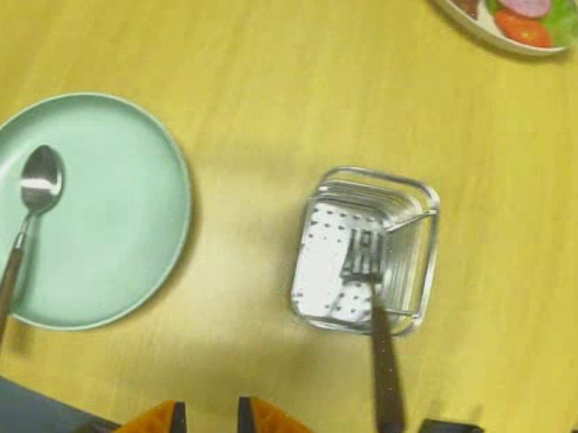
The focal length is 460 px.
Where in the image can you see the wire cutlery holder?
(365, 248)

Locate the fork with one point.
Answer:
(376, 320)

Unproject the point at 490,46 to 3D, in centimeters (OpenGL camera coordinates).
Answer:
(21.3, 19.5, -40.4)

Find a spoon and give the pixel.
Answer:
(21, 245)

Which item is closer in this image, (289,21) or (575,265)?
(575,265)

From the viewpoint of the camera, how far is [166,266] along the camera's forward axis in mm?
326

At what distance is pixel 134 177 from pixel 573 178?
0.40m

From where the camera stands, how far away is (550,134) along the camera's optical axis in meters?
0.38

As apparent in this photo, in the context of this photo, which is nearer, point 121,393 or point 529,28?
point 121,393

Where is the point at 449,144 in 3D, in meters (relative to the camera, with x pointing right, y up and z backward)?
(0.140, 0.071, -0.375)

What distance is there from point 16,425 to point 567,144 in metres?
1.39

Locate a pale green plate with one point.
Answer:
[127, 169]

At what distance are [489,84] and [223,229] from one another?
0.965ft

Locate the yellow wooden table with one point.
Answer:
(251, 57)

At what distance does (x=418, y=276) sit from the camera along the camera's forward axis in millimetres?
346

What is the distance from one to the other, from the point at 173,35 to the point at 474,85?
28.8cm

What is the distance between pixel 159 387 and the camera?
0.32 meters

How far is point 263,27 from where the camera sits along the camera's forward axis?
1.307 ft

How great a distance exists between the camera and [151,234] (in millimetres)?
342

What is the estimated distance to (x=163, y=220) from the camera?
0.34 metres

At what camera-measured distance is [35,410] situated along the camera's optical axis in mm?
990
